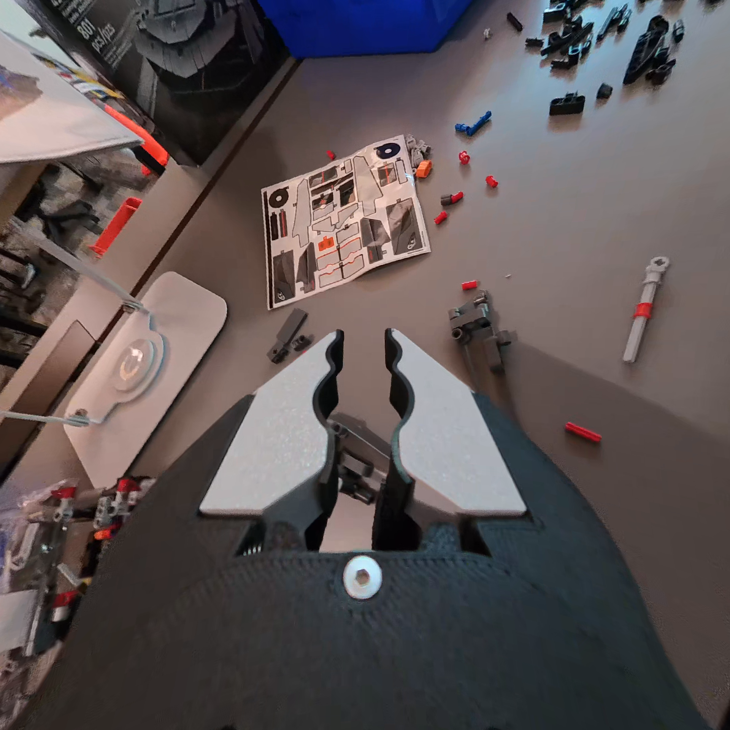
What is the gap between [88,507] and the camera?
254mm

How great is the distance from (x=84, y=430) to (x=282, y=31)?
587mm

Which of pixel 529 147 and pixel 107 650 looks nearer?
pixel 107 650

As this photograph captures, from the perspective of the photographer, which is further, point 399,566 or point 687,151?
point 687,151

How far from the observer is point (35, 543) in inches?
11.43

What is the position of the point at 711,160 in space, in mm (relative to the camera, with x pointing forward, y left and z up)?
(185, -209, 123)

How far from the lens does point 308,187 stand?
1.057 ft

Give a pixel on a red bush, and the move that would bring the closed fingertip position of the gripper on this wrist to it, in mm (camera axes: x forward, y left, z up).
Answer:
(646, 312), offset (14, -152, 13)

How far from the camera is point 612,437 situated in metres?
0.159

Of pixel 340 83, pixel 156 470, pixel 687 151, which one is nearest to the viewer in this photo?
pixel 687 151

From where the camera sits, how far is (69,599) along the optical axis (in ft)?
0.737

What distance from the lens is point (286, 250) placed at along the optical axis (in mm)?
311

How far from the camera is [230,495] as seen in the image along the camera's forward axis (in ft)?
0.215

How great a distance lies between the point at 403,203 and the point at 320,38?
33.2 centimetres

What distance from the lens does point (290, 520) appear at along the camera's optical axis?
0.067m

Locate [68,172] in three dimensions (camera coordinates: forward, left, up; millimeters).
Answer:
(3496, 3383, 2194)

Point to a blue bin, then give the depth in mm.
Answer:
(363,27), 354 mm

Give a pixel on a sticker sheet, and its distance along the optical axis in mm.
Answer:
[343, 221], 287 mm

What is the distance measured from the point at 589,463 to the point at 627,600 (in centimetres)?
13.2

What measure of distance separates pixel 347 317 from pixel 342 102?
30.3 centimetres

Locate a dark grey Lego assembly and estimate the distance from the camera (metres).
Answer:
[357, 454], 0.207 metres
